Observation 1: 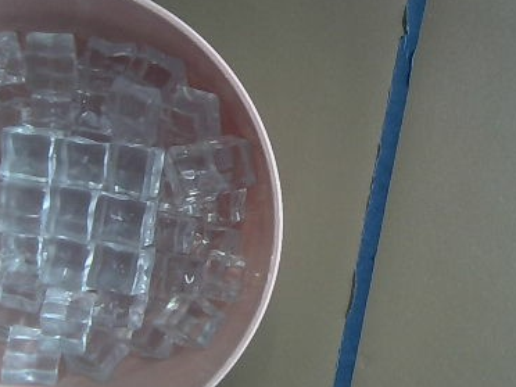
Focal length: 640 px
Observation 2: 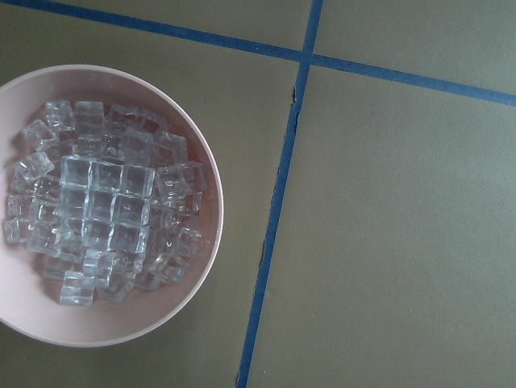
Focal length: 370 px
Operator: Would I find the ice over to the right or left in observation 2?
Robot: left
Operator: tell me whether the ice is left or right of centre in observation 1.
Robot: left
